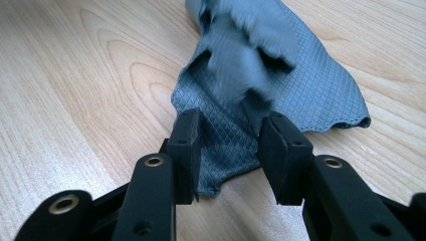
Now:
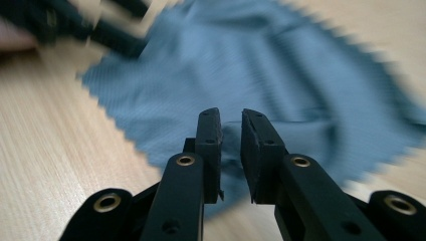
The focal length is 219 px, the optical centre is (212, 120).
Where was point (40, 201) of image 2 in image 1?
[20, 126]
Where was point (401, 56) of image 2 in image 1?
out of view
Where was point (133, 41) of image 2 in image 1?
moved
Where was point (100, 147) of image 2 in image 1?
[88, 74]
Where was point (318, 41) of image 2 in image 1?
out of view
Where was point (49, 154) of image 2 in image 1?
[29, 82]
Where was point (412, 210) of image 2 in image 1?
on the gripper
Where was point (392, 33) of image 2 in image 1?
out of view
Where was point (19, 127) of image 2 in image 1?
out of view
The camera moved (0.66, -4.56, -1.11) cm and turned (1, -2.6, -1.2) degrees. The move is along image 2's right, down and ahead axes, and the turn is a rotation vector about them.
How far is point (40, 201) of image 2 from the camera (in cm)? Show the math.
In image 1: (20, 126)
Lens distortion: small
With the camera's turn undone = (20, 126) rotated by (-1, 2.6, 1.2) degrees = (37, 126)
Parallax in y = 126 − 201 = -75 px
Pixels from centre = 126 − 120 = 6 px
Depth = (focal length × move down − pixels from centre × move ahead) ÷ parallax = (219 × (-4.56) − 6 × (-1.11)) ÷ (-75) = (-998.64 − (-6.66)) ÷ (-75) = -991.98 ÷ (-75) = 13.2 cm
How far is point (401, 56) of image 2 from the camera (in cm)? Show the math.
In image 1: out of view, so can't triangulate
Depth by eye ≈ 19.5 cm
